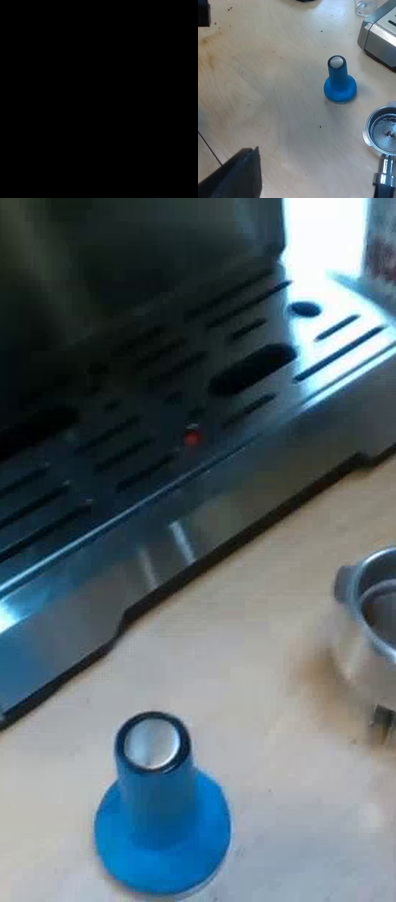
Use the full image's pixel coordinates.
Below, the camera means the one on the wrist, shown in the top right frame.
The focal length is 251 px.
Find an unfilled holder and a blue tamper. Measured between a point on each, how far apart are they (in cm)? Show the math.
Unfilled holder: at (392, 132), depth ≈ 30.2 cm
Blue tamper: at (339, 84), depth ≈ 35.9 cm
Offset across the image ≈ 8.6 cm
Depth offset = 35.9 - 30.2 = 5.7 cm
Total distance = √(offset across the image² + depth offset²) = √(8.6² + 5.7²) = 10.3 cm
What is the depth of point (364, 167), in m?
0.330
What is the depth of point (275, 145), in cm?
36.1
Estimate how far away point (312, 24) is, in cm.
47.8
